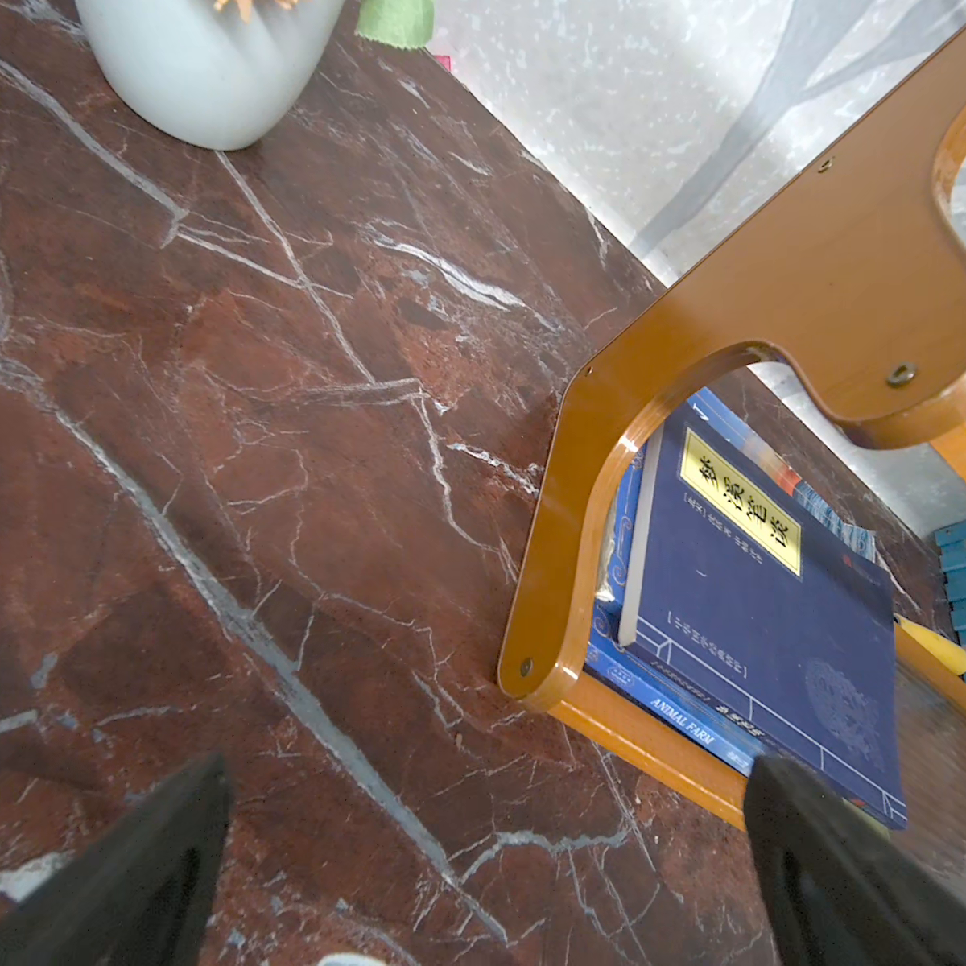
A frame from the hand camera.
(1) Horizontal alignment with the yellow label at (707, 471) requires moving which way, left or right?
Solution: right
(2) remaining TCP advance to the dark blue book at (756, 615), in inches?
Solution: 5.3 inches
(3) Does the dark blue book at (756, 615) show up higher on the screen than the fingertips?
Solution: yes
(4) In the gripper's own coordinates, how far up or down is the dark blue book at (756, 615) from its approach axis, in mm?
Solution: down: 77 millimeters
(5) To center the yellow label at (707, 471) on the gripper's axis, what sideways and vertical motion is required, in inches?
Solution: right: 4.3 inches and down: 1.2 inches
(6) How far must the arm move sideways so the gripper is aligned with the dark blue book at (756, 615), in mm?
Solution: right: 124 millimeters
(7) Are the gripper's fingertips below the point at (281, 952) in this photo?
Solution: no
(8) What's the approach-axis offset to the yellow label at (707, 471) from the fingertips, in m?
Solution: 0.180 meters
